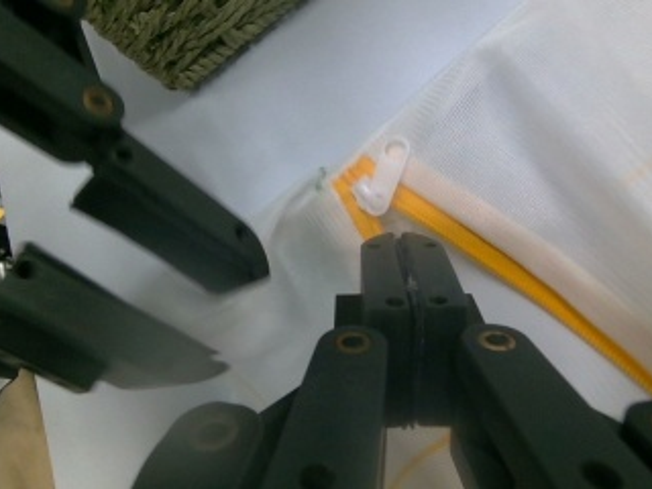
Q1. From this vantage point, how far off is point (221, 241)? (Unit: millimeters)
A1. About 109 mm.

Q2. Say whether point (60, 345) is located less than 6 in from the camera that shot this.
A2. Yes.

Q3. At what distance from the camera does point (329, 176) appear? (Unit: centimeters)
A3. About 14.1 cm.

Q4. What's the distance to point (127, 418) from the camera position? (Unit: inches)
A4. About 6.0 in.

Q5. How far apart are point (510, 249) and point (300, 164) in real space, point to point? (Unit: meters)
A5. About 0.073 m.

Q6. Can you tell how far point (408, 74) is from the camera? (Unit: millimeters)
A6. About 140 mm.

